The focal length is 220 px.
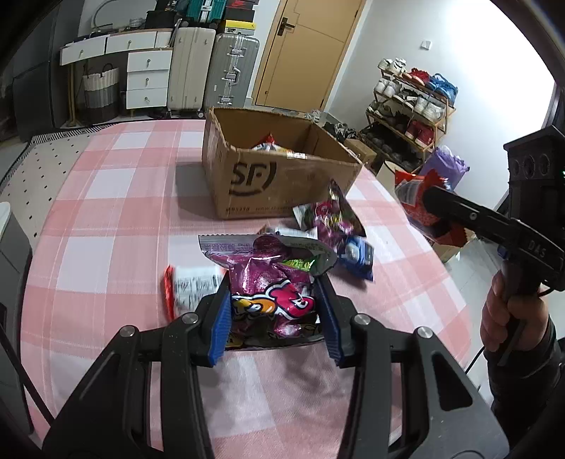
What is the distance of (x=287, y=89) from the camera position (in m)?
2.605

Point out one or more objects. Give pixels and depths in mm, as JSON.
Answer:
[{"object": "red-and-white pack", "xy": [191, 286], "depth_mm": 202}, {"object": "blue pack", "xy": [357, 256], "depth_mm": 285}, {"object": "pink checked table", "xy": [117, 219], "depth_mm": 259}, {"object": "purple snack bag", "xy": [272, 282], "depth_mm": 116}, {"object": "open SF cardboard box", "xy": [283, 180], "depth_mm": 304}, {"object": "shoe rack", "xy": [413, 106], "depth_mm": 1550}]

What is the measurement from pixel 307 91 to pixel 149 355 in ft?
11.091

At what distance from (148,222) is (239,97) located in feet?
6.797

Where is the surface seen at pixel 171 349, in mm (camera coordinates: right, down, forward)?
(-36, 42, 62)

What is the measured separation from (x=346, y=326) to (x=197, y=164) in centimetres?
41.1

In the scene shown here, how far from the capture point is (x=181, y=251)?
0.262 metres

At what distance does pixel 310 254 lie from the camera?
0.421 feet

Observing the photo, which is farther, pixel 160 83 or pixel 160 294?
pixel 160 83

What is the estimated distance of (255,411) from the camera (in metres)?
0.155

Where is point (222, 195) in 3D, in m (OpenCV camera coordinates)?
(-0.071, -0.044, 0.287)

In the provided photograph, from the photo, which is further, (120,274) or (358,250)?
(358,250)

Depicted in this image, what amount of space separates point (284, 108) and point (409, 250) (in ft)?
9.784

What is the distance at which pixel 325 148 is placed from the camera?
39.7 centimetres

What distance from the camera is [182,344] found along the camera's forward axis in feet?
0.215

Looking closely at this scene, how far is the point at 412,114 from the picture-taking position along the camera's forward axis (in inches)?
64.80

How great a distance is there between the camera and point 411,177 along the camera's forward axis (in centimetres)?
15.8

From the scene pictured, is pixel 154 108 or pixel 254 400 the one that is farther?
pixel 154 108
